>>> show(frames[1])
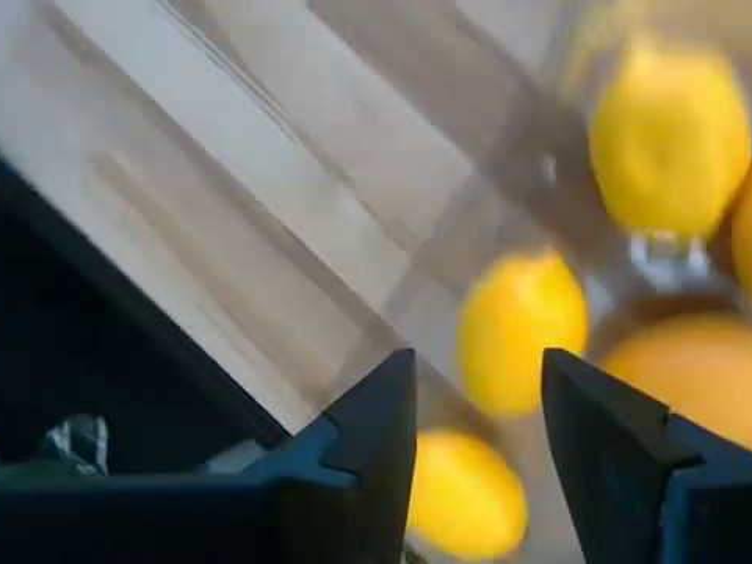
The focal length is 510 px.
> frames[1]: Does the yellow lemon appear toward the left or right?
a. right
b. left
a
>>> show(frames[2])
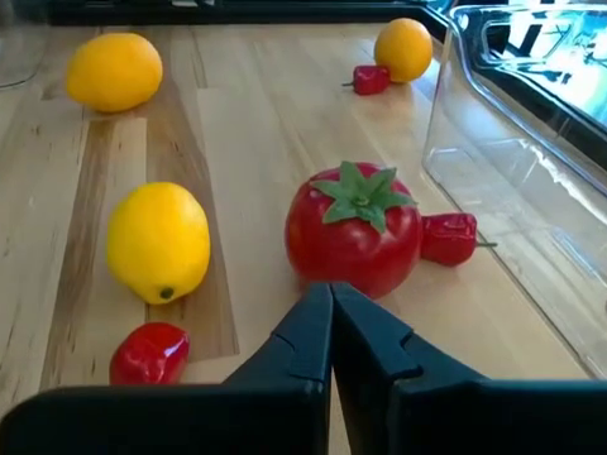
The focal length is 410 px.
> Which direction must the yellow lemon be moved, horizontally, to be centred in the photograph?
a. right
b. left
a
